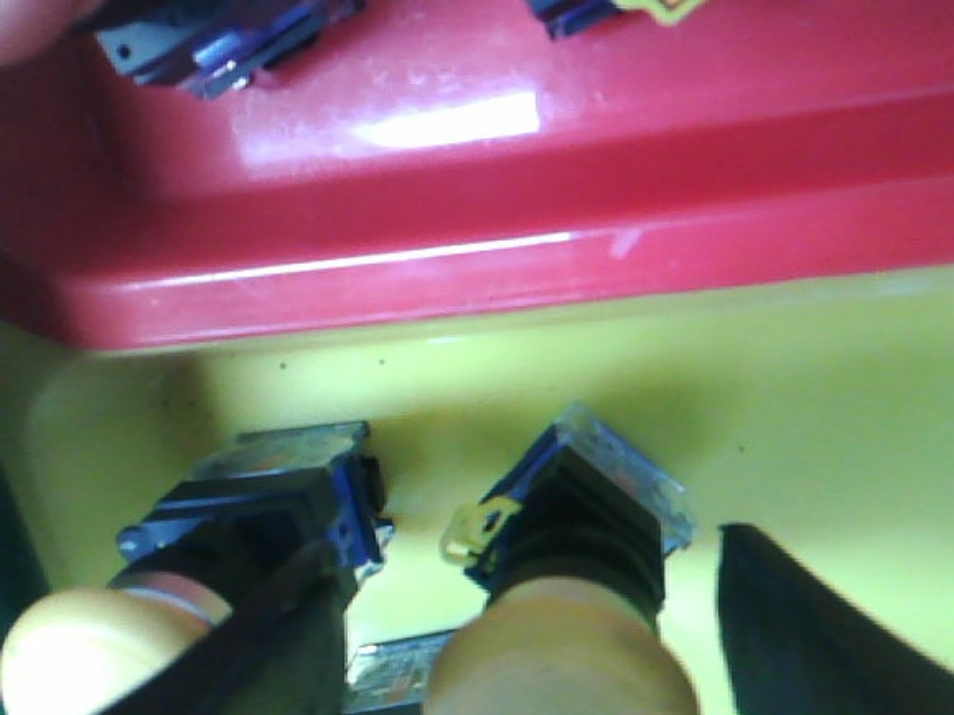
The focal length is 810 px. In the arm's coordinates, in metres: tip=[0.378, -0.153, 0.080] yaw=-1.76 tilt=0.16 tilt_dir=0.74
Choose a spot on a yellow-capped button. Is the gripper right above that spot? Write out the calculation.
Yellow-capped button: at (564, 668)
Spot straight below the gripper: (542, 599)
Offset right in the image ≈ 0.004 m
Offset up in the image ≈ -0.002 m
Image right, in the arm's axes = (cos(yaw), sin(yaw)) = (cos(-1.76), sin(-1.76)) = (-0.188, -0.982)
Image up, in the arm's axes = (-sin(yaw), cos(yaw)) = (0.982, -0.188)
Move = offset right · image right + offset up · image up = 0.004 · (-0.188, -0.982) + (-0.002) · (0.982, -0.188) = (-0.003, -0.004) m
New position = tip + move = (0.378, -0.153) + (-0.003, -0.004) = (0.375, -0.157) m
Distance to move = √((-0.003)² + (-0.004)²) = 0.005 m
Lined up (within 0.02 m)? 0.005 < 0.02, so yes
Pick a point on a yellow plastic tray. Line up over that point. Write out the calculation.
Yellow plastic tray: at (857, 429)
Spot straight below the gripper: (542, 599)
Offset right in the image ≈ 0.058 m
Offset up in the image ≈ 0.005 m
Image right, in the arm's axes = (cos(yaw), sin(yaw)) = (cos(-1.76), sin(-1.76)) = (-0.188, -0.982)
Image up, in the arm's axes = (-sin(yaw), cos(yaw)) = (0.982, -0.188)
Move = offset right · image right + offset up · image up = 0.058 · (-0.188, -0.982) + 0.005 · (0.982, -0.188) = (-0.006, -0.058) m
New position = tip + move = (0.378, -0.153) + (-0.006, -0.058) = (0.372, -0.211) m
Distance to move = √((-0.006)² + (-0.058)²) = 0.058 m
Lined up before the move (within 0.02 m)? 0.058 ≥ 0.02, so no
